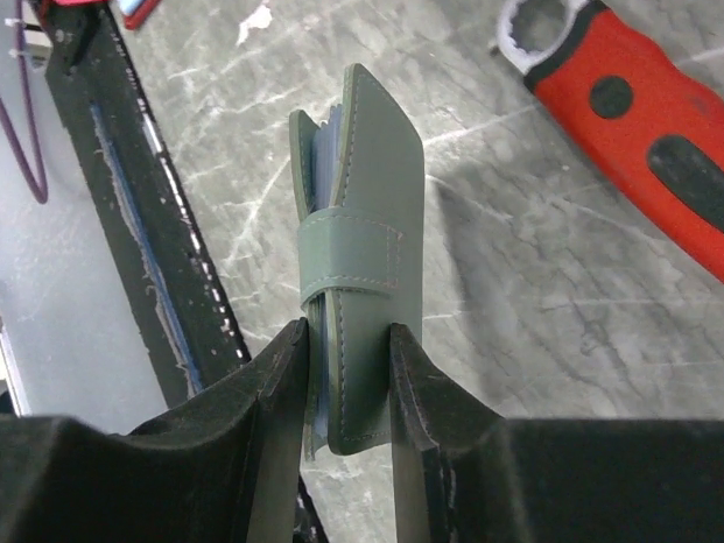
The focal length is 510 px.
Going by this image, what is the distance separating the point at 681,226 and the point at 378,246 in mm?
92

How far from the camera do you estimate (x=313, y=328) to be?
0.13 m

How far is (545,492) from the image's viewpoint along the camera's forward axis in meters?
0.03

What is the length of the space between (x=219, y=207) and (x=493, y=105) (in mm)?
195

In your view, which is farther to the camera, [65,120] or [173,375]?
[65,120]

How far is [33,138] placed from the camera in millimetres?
521

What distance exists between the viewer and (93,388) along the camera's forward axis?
0.50m

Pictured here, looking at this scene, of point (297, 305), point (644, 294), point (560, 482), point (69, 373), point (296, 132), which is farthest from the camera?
point (69, 373)

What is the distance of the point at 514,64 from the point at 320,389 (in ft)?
0.44

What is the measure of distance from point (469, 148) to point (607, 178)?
56 mm

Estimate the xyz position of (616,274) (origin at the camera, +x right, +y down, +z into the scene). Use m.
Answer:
(0.089, 0.001, 0.176)

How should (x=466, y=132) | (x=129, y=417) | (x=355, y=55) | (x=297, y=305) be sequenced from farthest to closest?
1. (x=129, y=417)
2. (x=297, y=305)
3. (x=355, y=55)
4. (x=466, y=132)

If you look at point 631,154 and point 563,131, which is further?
point 563,131

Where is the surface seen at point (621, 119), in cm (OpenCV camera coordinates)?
(8.1, -4.7, 15.5)

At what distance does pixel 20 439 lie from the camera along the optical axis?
33 millimetres

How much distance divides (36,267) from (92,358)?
162mm

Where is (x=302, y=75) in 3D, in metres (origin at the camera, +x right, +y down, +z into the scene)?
(-0.031, -0.103, 0.265)

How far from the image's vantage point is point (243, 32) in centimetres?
29.2

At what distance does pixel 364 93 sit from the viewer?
141mm

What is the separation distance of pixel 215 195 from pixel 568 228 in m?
0.23

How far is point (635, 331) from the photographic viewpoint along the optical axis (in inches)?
6.83

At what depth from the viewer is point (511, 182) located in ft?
0.65
